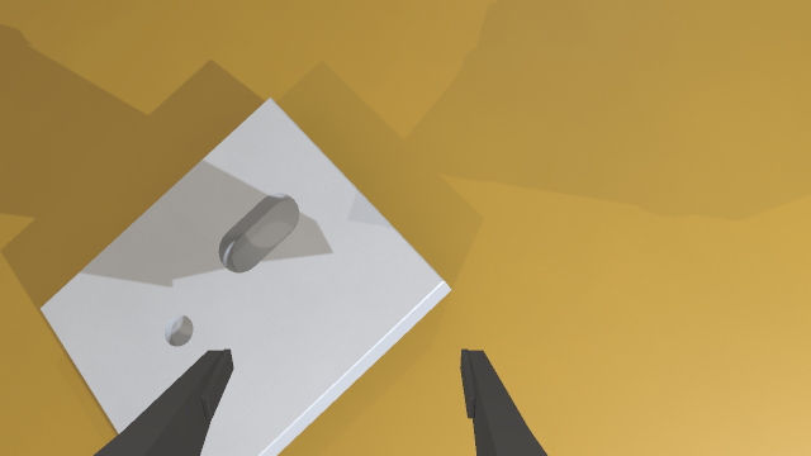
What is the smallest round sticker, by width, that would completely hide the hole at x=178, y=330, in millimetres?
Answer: 10 millimetres
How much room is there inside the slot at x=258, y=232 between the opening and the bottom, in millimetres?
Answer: 9 millimetres
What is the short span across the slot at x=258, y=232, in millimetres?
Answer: 16 millimetres
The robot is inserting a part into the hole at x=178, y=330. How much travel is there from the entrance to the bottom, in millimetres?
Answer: 4 millimetres
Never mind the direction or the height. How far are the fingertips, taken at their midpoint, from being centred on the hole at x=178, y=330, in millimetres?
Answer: 67 millimetres
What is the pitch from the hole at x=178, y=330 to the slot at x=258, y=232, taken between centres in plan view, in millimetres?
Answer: 41 millimetres
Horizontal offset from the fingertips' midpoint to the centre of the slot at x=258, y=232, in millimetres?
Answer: 58 millimetres
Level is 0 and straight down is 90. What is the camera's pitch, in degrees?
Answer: 73°
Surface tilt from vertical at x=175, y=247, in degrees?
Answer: 90°
